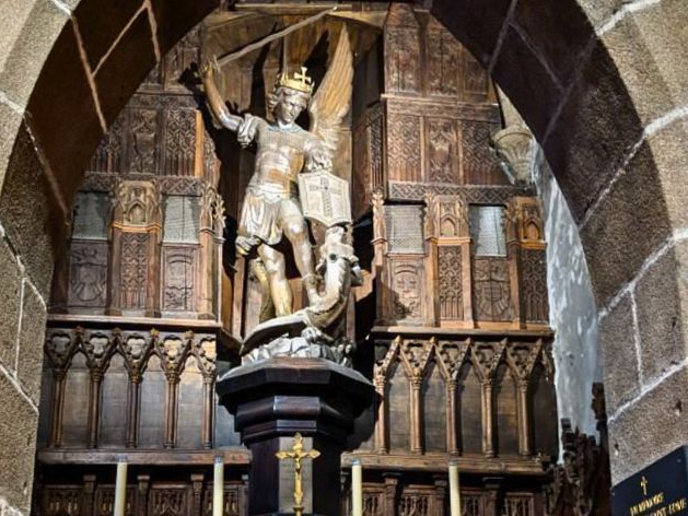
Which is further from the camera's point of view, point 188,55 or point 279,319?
point 188,55

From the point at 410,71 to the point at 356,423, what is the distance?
9.03ft

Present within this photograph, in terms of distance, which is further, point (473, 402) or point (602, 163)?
point (473, 402)

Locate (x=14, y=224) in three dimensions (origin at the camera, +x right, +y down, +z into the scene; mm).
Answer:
(-794, -80, 2734)

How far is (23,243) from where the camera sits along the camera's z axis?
111 inches

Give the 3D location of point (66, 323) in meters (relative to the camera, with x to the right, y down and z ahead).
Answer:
(-1.88, 0.44, 7.67)

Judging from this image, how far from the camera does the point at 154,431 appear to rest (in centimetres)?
764

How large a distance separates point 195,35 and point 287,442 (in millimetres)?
3363

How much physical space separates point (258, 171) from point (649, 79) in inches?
214

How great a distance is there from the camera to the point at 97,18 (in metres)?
2.89

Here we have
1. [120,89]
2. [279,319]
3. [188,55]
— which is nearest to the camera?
[120,89]

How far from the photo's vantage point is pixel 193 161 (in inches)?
326

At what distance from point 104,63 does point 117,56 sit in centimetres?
7

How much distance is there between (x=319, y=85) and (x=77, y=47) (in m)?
5.87

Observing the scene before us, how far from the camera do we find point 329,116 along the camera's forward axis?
8492 mm

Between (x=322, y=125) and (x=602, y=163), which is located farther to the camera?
(x=322, y=125)

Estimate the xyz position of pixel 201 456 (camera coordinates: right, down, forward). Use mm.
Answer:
(-932, 1302, 7444)

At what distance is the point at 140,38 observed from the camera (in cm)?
323

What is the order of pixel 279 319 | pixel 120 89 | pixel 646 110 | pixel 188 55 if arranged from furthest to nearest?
1. pixel 188 55
2. pixel 279 319
3. pixel 120 89
4. pixel 646 110

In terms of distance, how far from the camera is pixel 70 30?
2.76m

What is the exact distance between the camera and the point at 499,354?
7.90 meters

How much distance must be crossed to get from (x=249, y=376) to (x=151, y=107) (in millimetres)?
2451

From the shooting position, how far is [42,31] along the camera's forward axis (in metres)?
2.66
